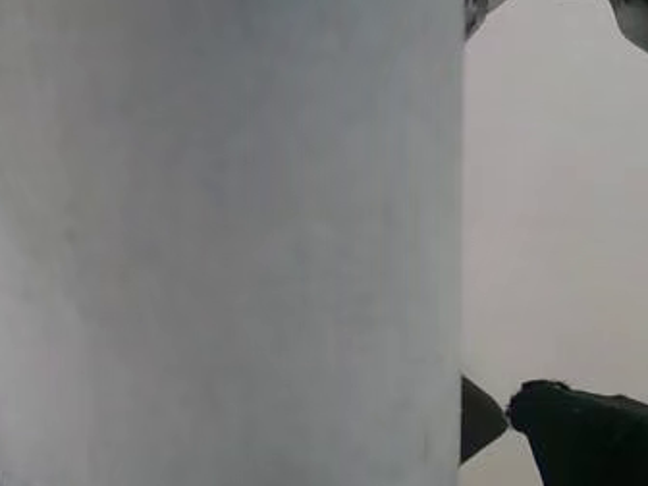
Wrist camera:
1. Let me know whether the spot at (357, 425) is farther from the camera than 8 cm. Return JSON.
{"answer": false}
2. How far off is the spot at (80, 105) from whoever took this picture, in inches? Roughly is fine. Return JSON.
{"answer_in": 2}
